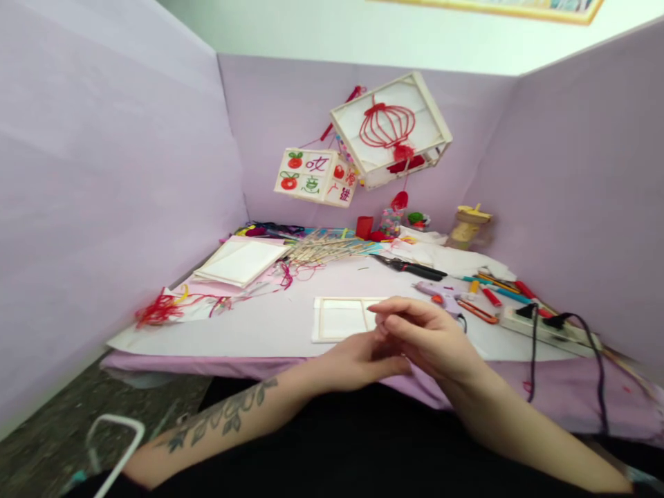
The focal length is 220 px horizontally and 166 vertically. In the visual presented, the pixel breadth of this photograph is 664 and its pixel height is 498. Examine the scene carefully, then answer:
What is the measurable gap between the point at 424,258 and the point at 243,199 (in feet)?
2.180

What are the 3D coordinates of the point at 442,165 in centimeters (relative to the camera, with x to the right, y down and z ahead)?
(37.2, -37.1, 71.3)

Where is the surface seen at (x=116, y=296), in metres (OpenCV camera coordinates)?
(-0.336, 0.099, 0.354)

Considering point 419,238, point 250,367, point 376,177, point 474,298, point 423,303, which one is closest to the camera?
point 423,303

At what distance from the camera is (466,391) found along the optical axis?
0.203 m

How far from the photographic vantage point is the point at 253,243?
0.612m

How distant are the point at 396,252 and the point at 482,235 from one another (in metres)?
0.246

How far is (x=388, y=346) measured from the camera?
276mm

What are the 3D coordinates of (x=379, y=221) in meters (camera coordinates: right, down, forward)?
(0.173, -0.133, 0.777)

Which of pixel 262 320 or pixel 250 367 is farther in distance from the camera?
pixel 262 320

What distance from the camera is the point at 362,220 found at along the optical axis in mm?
732

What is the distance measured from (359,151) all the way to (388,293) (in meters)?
0.419

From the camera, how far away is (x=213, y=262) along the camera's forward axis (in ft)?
1.690

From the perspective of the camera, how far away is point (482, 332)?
0.380 m

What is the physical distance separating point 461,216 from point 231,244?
0.659m

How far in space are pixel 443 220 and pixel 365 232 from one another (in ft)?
1.030

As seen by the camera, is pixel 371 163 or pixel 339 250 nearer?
pixel 371 163

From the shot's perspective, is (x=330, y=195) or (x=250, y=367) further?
(x=330, y=195)

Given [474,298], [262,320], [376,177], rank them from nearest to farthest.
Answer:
[262,320]
[474,298]
[376,177]

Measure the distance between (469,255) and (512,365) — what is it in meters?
0.359

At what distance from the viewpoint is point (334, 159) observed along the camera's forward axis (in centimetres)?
50.8

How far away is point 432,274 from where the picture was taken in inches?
21.02

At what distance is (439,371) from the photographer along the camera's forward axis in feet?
0.670
